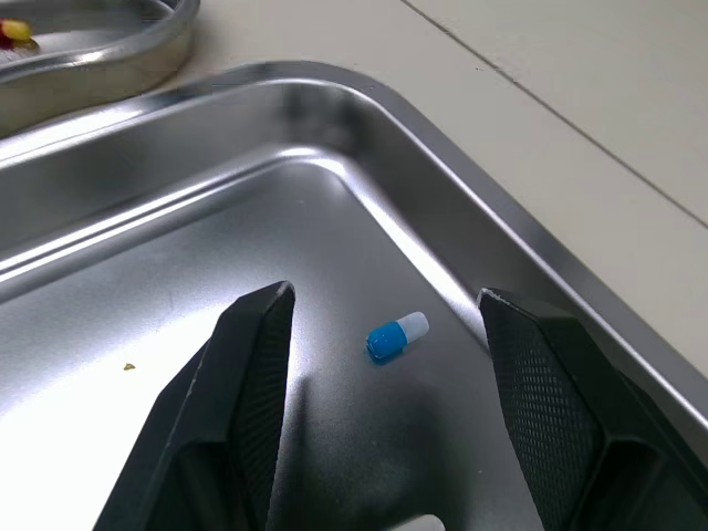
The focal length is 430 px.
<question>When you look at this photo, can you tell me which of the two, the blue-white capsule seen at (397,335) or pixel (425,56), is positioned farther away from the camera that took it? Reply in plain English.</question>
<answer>Pixel (425,56), by depth.</answer>
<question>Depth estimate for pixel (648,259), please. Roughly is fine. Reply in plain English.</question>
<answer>About 154 millimeters.</answer>
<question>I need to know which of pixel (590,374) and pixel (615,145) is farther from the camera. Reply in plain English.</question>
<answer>Pixel (615,145).</answer>
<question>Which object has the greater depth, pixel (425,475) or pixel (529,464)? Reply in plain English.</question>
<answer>I think pixel (425,475).</answer>
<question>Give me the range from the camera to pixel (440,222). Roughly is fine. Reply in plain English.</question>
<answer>Roughly 144 millimeters from the viewpoint.</answer>
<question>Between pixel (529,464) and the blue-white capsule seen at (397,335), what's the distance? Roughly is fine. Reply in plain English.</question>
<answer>roughly 55 millimeters</answer>
